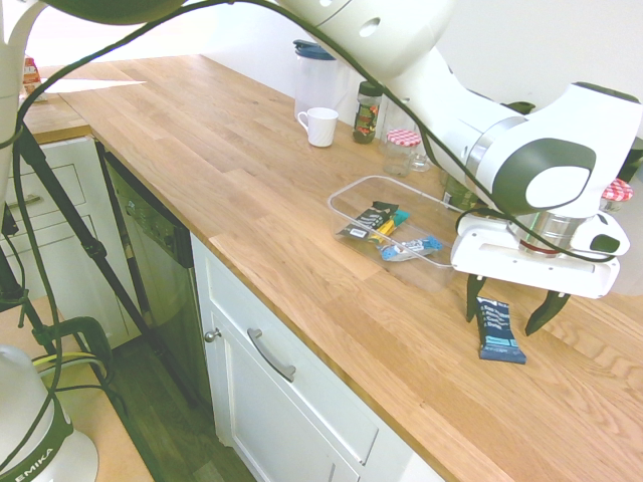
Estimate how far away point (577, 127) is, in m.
0.373
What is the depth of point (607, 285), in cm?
49.0
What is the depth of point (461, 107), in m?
0.440
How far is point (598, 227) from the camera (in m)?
0.447
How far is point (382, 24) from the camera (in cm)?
25.0
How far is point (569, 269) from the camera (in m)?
0.496
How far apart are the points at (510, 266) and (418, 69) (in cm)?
28.5
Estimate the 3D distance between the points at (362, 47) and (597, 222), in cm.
36.6
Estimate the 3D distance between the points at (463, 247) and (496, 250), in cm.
4.1
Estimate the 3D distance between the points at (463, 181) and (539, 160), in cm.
8.7
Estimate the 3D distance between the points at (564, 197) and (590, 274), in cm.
16.6
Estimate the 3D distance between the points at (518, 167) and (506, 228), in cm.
15.2
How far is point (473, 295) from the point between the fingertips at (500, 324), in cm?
7.6
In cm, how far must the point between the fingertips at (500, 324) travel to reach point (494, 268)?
12.1
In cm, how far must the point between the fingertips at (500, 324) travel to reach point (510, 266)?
12.4
